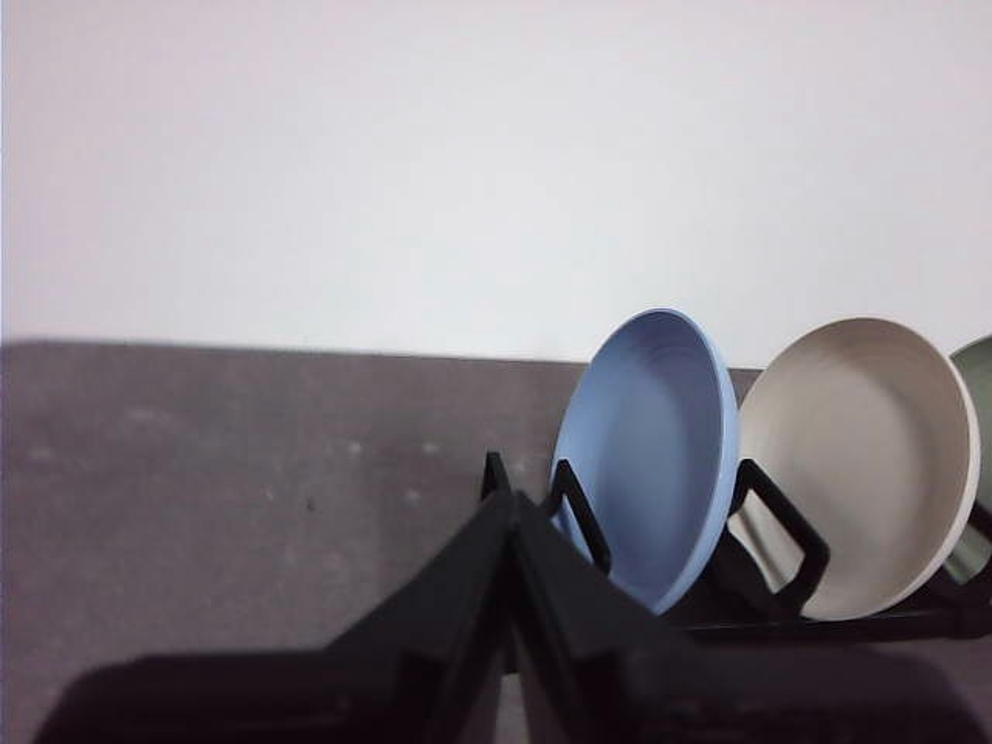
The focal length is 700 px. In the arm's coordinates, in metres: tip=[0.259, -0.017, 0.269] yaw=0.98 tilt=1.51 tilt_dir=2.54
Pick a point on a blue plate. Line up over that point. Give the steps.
Blue plate: pixel (648, 427)
Where the gripper would land: below the picture
Error right in the picture ≈ 0.110 m
Error up in the picture ≈ 0.313 m
Picture right, in the arm's axes = (cos(yaw), sin(yaw)) = (cos(0.98), sin(0.98)) = (0.557, 0.830)
Picture up, in the arm's axes = (-sin(yaw), cos(yaw)) = (-0.830, 0.557)
Move = error right × picture right + error up × picture up = 0.110 × (0.557, 0.830) + 0.313 × (-0.830, 0.557) = (-0.199, 0.266) m
New position = tip + move = (0.259, -0.017) + (-0.199, 0.266) = (0.060, 0.249) m
Distance to move = √((-0.199)² + 0.266²) = 0.332 m
Lined up before moving (within 0.02 m)? 0.332 ≥ 0.02, so no
